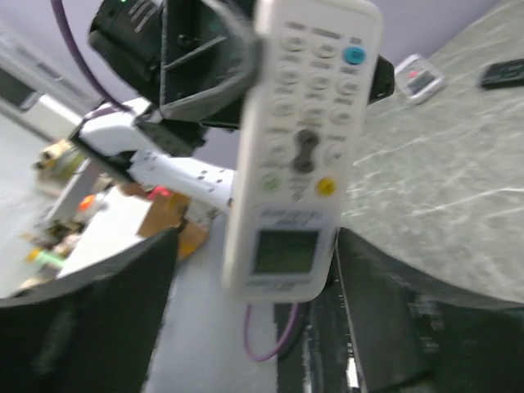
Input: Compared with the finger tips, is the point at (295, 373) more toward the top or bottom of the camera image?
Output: Bottom.
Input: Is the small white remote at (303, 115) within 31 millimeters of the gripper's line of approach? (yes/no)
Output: No.
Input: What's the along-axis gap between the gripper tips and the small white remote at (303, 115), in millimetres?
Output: 20
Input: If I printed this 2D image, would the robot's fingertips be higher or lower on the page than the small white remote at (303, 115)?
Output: Lower.
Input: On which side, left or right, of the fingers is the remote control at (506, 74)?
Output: right
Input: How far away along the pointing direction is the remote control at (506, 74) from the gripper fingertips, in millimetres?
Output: 301
